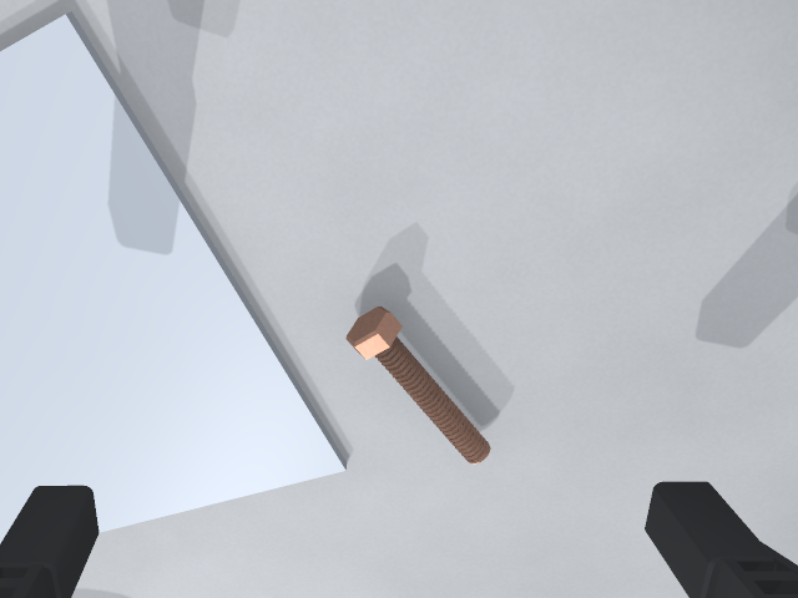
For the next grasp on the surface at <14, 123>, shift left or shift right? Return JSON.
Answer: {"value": "left"}
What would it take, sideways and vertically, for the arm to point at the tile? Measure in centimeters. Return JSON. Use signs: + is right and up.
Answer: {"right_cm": -6.6, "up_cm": 2.6}
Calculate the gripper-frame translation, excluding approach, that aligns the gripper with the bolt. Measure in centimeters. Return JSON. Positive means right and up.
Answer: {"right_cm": 1.0, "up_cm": 1.4}
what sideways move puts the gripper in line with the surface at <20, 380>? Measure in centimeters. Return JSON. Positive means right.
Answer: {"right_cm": -7.6}
